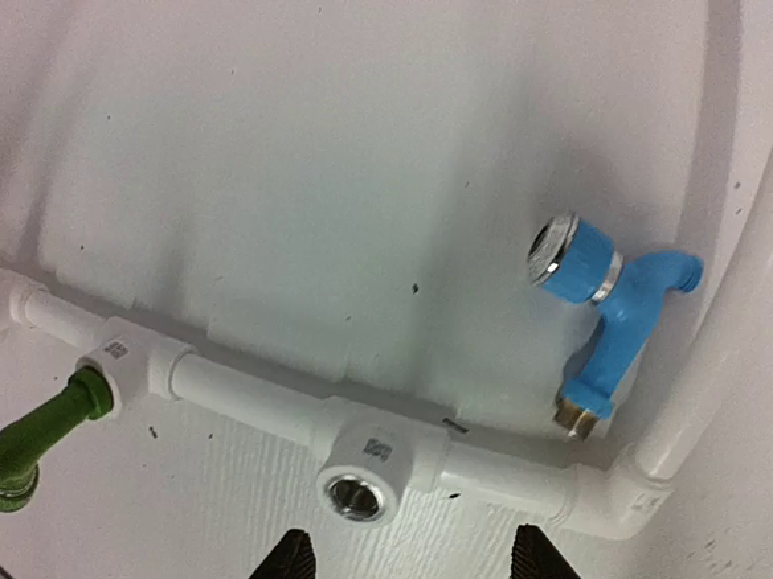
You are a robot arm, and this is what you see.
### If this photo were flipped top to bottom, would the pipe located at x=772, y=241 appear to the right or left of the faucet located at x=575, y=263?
right

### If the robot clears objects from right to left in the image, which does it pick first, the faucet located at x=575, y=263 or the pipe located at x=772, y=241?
the pipe

